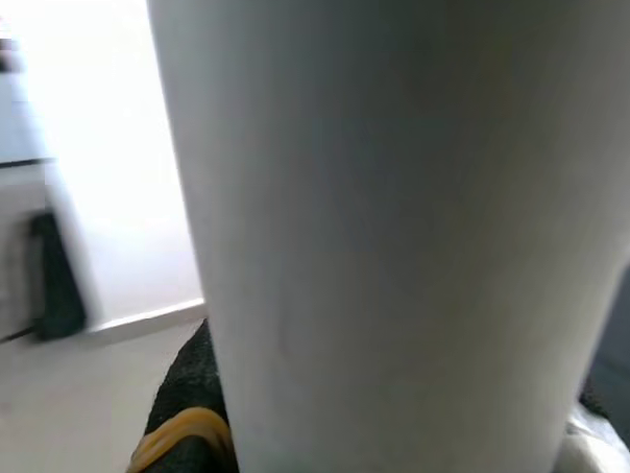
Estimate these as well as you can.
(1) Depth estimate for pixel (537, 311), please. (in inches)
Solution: Looks like 2 inches.
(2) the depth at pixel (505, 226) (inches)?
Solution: Around 2 inches.
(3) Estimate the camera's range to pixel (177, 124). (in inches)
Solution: It's 2 inches away.
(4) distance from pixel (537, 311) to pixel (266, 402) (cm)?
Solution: Around 4 centimeters, point to point.
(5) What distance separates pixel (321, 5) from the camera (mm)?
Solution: Somewhere near 39 millimeters.
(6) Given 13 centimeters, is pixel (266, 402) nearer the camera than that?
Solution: Yes
